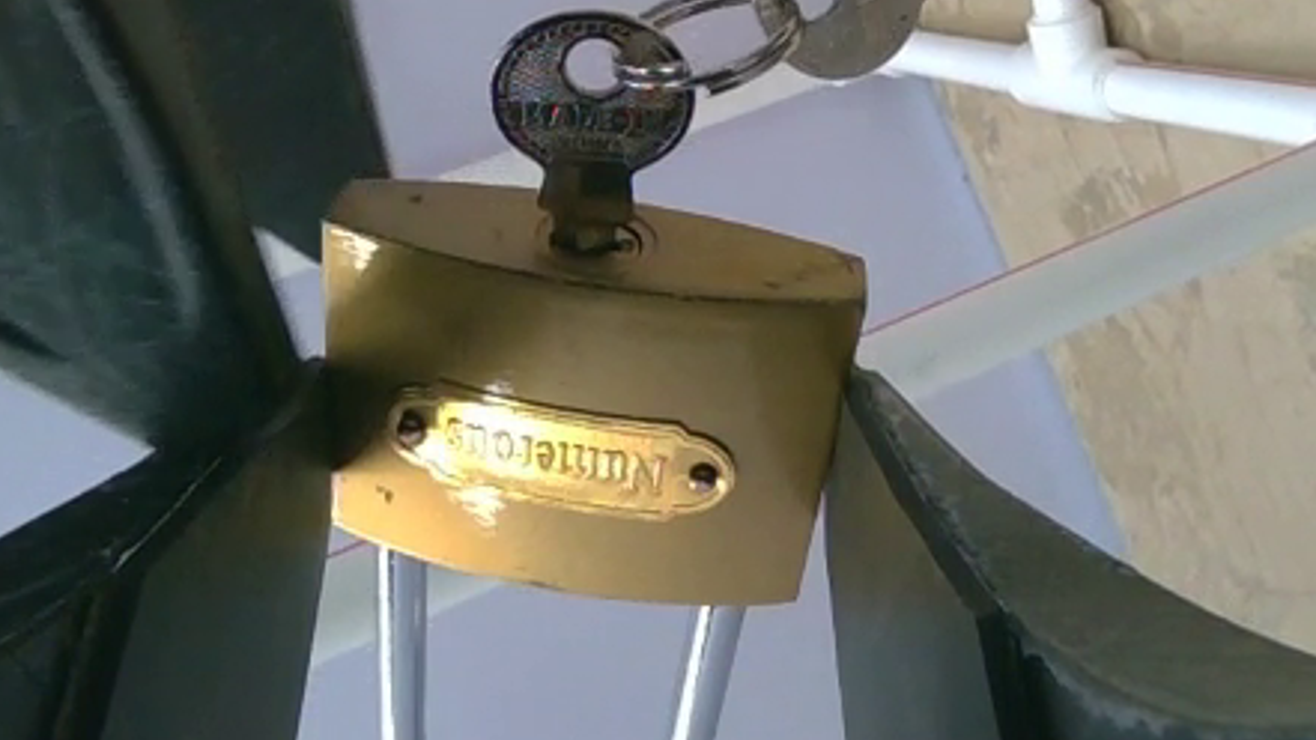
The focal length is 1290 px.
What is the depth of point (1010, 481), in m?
0.779
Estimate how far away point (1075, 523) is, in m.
0.783
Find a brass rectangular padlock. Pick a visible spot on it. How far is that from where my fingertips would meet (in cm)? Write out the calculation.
Where the fingertips would meet: at (580, 392), depth ≈ 14.8 cm
Brass rectangular padlock: at (580, 395), depth ≈ 13.1 cm
Forward = object depth − fingertip depth = 13.1 − 14.8 = -1.7 cm
Right of the fingertips ≈ 0.1 cm
Down from the fingertips ≈ -0.2 cm
Distance = √(forward² + right² + down²) = √((-1.7)² + 0.1² + (-0.2)²) = 1.7 cm
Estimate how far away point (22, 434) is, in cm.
65.3
